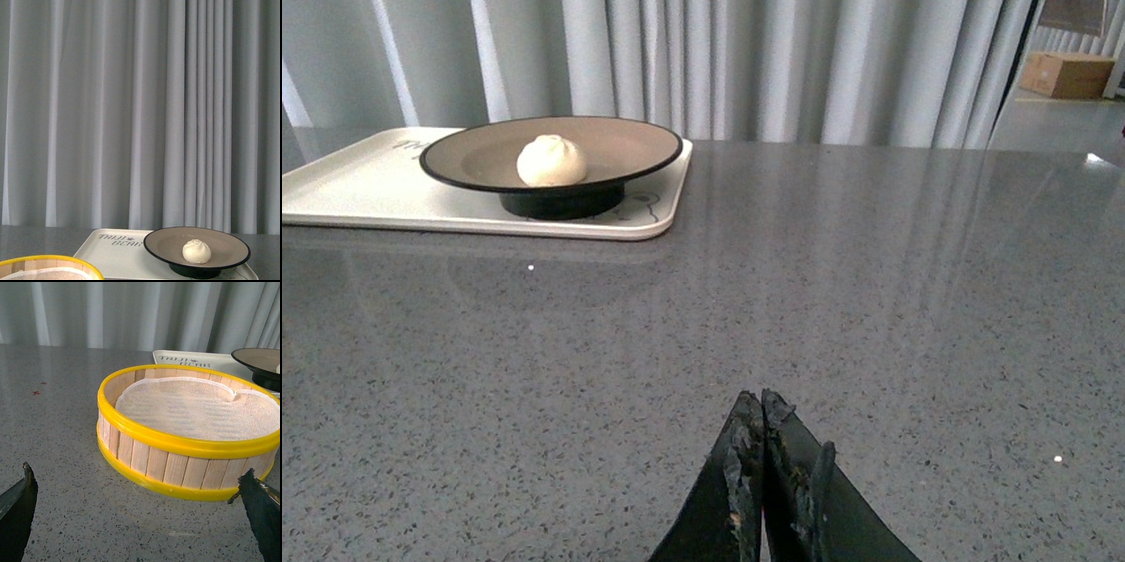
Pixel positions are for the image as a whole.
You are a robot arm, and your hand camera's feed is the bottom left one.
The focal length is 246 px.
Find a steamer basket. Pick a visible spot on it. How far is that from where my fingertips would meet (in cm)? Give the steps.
Where the fingertips would meet: pixel (136, 483), depth ~ 10.2 cm
Steamer basket: pixel (192, 431), depth ~ 29.0 cm
Forward = object depth - fingertip depth = 29.0 - 10.2 = 18.8 cm
Right of the fingertips ~ 8.3 cm
Down from the fingertips ~ -2.1 cm
Straight-line distance = sqrt(forward**2 + right**2 + down**2) = sqrt(18.8**2 + 8.3**2 + (-2.1)**2) = 20.7 cm
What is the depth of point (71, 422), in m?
0.351
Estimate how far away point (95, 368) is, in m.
0.570
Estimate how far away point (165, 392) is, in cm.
37.7
